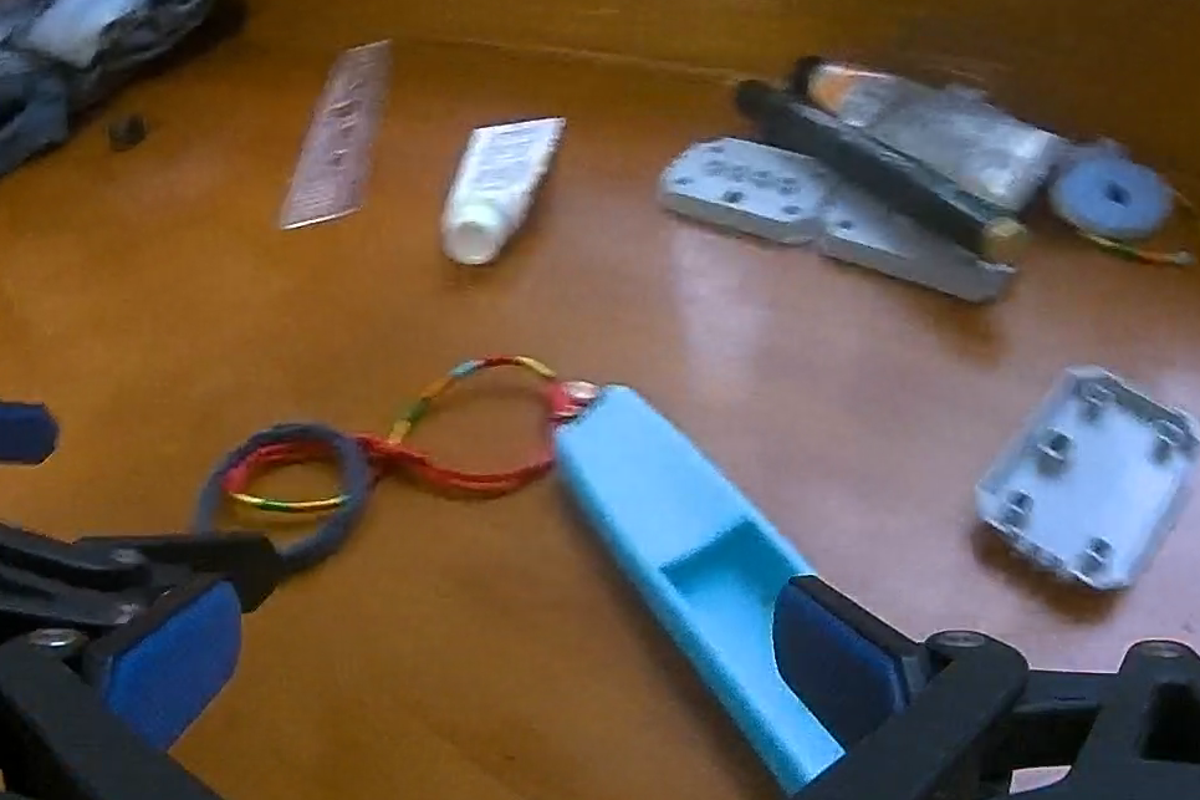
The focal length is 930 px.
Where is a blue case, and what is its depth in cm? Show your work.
Location: (688, 558)
Opposite edges: (656, 623), (778, 532)
Size in the image = sqrt((778 - 656)^2 + (623 - 532)^2) = 152 px
Physical size: about 3.5 cm
Depth = focal length * physical size / size in the image = 930 * 3.5 / 152 = 21.4 cm
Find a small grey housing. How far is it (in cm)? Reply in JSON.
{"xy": [1086, 483], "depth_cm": 19.9}
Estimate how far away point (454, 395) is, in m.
0.29
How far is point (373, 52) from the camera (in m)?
0.53
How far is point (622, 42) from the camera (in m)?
0.43
